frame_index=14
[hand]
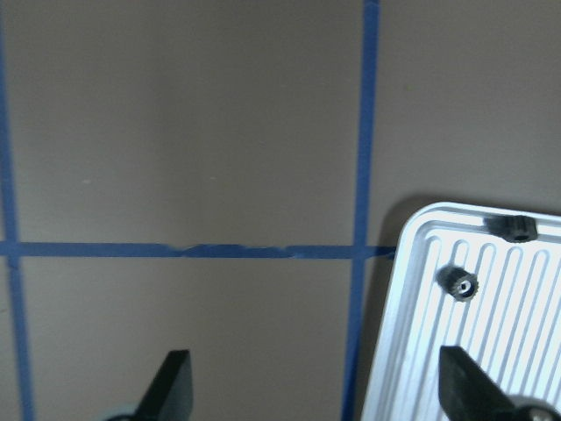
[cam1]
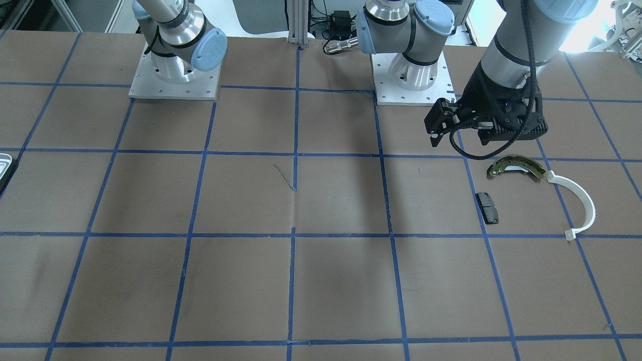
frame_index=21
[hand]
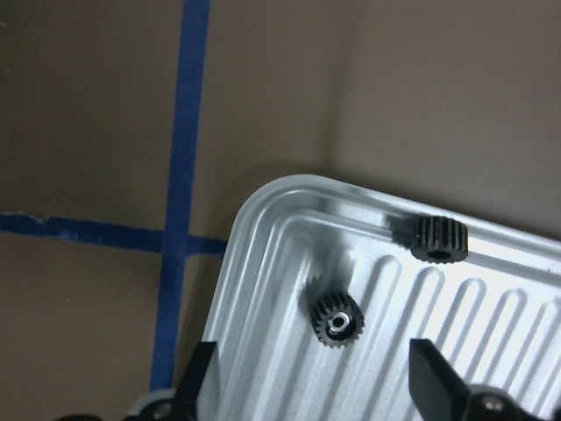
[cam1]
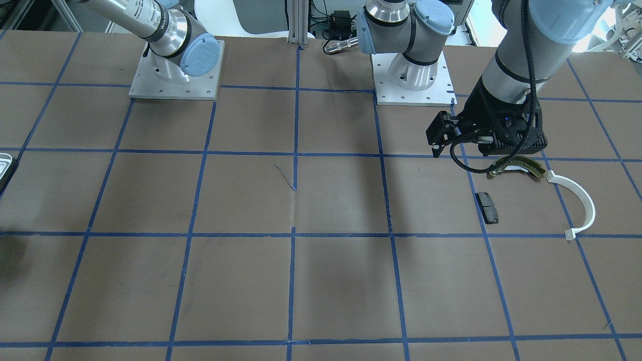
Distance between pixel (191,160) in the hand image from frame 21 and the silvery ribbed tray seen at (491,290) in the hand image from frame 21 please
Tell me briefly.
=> Approximately 14.3 cm.
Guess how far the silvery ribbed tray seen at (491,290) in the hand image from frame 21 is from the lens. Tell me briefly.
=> 18.3 cm, roughly.
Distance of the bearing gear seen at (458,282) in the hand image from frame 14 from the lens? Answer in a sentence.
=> I'd estimate 28.2 cm.
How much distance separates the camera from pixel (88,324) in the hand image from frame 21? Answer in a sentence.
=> It's 17.9 cm away.
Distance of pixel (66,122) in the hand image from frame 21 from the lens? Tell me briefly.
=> 16.0 cm from the camera.
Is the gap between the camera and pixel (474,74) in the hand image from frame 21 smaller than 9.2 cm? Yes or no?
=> no
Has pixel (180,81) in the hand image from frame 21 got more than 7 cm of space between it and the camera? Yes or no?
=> yes
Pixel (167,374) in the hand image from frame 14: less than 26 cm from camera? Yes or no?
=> yes
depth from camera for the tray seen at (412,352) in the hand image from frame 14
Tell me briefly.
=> Looks like 30.2 cm.
